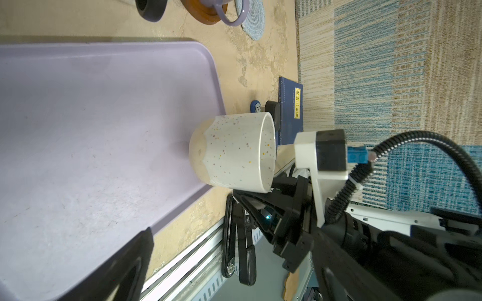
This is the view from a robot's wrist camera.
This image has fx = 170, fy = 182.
Quick one: in the image, is the wooden coaster at (204, 14) down or up from the speckled white cup at (231, 143)? Answer: up
Benchmarked against the speckled white cup at (231, 143), is the wooden coaster at (204, 14) farther or closer from the viewer's standpoint? Answer: farther
Moving the blue-grey woolly coaster at (253, 24) toward the speckled white cup at (231, 143): up or down, as seen in the picture? Answer: down
Is the speckled white cup at (231, 143) wider than 4.8 centimetres across? Answer: yes
In camera depth, does carrying the speckled white cup at (231, 143) to the blue-grey woolly coaster at (253, 24) take it farther from the lens or closer to the lens? Answer: farther
